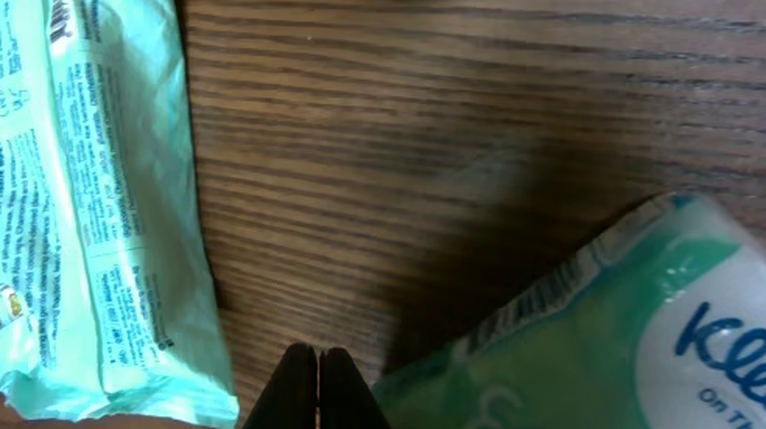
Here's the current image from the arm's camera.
Is pulling the mint wipes packet located at column 86, row 176 to the left in the photo a way to move it away from the Kleenex tissue pack located at column 607, row 345?
A. no B. yes
B
Supposing the image were spun a quarter turn twice, would the Kleenex tissue pack located at column 607, row 345 lie to the left or right of the mint wipes packet located at column 86, row 176?
A. left B. right
A
If the photo were read like a map with north at the top, which of the mint wipes packet located at column 86, row 176 or the Kleenex tissue pack located at column 607, row 345 would be further north?
A. the mint wipes packet B. the Kleenex tissue pack
A
